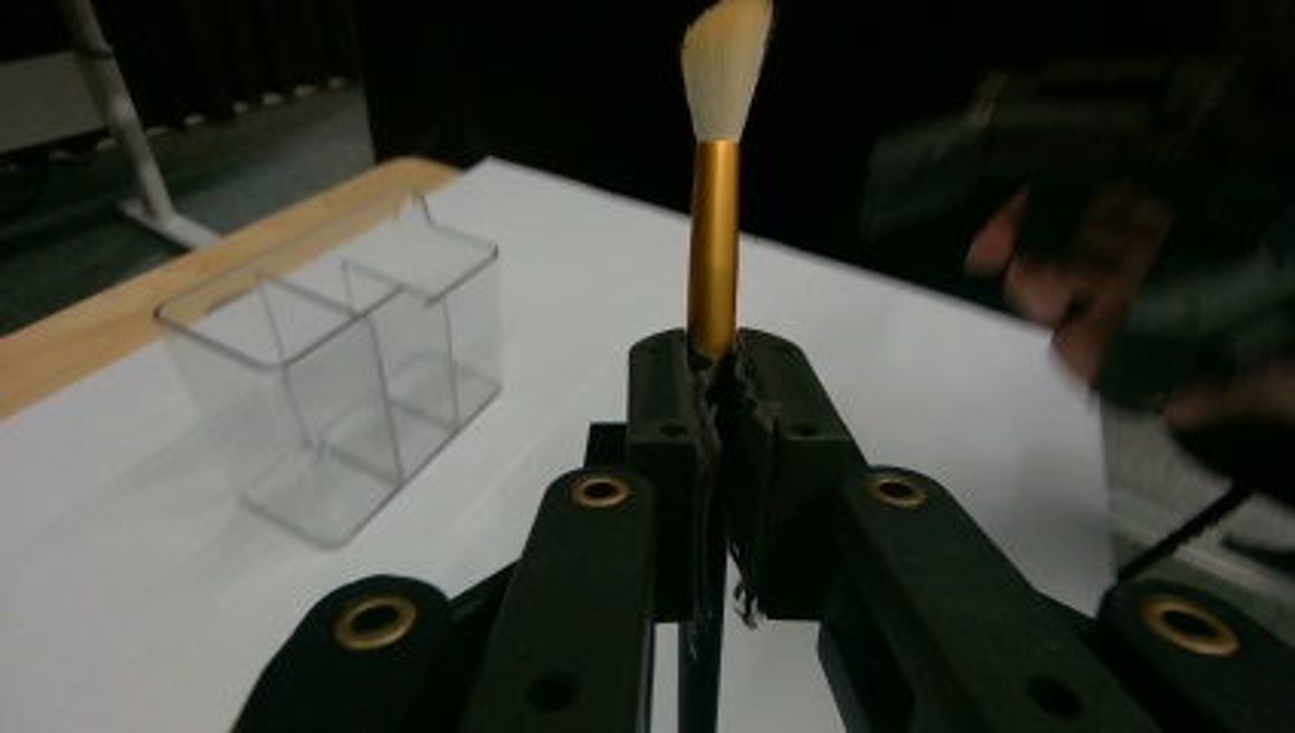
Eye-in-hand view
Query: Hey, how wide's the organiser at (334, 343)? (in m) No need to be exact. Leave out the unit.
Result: 0.14
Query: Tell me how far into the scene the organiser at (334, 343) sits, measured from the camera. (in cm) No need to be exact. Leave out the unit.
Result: 23
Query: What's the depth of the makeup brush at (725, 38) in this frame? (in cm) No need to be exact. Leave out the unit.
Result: 9
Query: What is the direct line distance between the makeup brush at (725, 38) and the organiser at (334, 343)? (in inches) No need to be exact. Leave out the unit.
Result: 7
